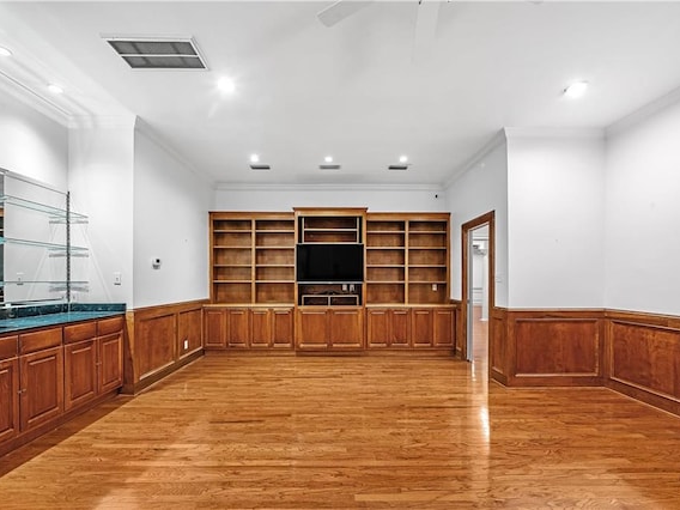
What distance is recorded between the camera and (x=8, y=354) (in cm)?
290

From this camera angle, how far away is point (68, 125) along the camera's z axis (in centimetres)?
446

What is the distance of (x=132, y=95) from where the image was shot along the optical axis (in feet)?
12.5

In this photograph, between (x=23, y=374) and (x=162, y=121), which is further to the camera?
(x=162, y=121)

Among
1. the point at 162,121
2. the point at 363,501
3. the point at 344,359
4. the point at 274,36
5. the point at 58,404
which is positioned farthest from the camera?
the point at 344,359

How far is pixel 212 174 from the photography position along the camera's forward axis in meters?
6.79

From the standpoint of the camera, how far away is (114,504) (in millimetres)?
2323

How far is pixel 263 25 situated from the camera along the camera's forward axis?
2751mm

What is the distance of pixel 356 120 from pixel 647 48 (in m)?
2.53

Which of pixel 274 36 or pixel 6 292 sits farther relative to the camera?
pixel 6 292

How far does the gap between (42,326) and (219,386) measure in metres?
2.14

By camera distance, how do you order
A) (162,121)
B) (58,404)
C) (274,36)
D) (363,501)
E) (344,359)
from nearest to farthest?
1. (363,501)
2. (274,36)
3. (58,404)
4. (162,121)
5. (344,359)

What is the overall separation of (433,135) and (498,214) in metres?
1.27

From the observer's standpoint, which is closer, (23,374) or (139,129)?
(23,374)

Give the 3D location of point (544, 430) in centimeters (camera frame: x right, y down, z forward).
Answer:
(172, 148, 347)

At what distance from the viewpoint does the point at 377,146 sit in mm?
5365

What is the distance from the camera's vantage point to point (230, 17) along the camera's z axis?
2657 millimetres

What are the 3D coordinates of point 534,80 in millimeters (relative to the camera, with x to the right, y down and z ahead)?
(1715, -1538, 3619)

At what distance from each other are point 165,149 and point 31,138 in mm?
1544

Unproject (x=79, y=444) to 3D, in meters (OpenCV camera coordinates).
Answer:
(-2.02, 1.47, 3.12)

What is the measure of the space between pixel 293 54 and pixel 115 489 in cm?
322

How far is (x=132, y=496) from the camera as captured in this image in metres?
2.41

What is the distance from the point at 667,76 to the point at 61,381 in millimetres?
5824
